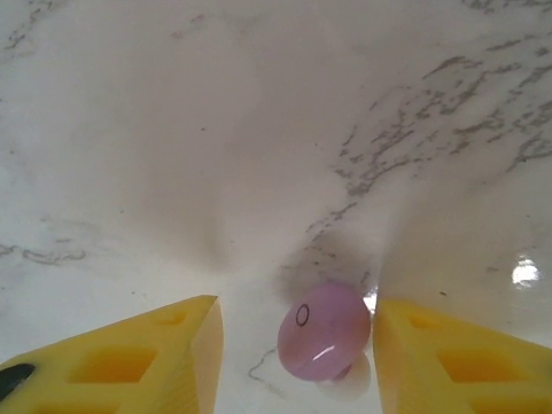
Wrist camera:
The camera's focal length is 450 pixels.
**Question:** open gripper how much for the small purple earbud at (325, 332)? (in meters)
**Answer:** Something like 0.017 meters.

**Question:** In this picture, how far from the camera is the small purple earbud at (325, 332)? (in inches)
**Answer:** Approximately 3.4 inches.

